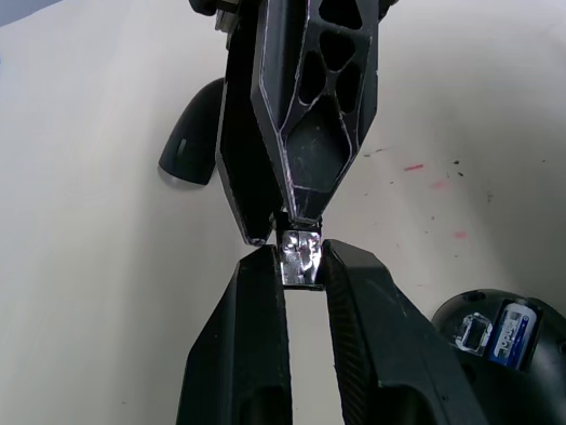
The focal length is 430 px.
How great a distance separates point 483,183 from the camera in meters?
0.244

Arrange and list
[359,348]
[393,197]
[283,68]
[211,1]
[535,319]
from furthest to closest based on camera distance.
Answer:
1. [393,197]
2. [535,319]
3. [211,1]
4. [283,68]
5. [359,348]

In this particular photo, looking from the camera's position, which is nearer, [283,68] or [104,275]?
[283,68]

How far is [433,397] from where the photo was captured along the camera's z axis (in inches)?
2.30

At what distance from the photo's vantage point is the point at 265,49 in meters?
0.090

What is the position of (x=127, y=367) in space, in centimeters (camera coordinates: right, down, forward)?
(-9.1, 9.1, 24.5)

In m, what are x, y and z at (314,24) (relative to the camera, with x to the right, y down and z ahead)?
(0.007, -0.039, 0.089)

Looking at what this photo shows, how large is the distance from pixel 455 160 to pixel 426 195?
0.029 meters

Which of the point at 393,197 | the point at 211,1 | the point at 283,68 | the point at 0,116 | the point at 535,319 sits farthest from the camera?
the point at 0,116

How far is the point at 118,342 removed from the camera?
0.841ft

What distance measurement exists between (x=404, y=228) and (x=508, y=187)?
0.060 m

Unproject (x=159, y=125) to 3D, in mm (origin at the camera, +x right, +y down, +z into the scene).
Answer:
(-107, -75, 365)

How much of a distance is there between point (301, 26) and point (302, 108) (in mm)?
17

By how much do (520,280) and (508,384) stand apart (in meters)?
0.059

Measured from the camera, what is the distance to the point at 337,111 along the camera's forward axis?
0.091m

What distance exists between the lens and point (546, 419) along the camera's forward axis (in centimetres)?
16.3

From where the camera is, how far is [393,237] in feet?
0.791

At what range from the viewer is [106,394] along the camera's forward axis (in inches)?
9.42

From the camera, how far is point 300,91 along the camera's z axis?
91 mm

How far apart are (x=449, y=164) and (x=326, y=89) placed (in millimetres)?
190

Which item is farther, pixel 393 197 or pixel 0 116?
pixel 0 116

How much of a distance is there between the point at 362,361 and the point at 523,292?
7.03 inches

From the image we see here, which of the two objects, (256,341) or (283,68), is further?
(283,68)
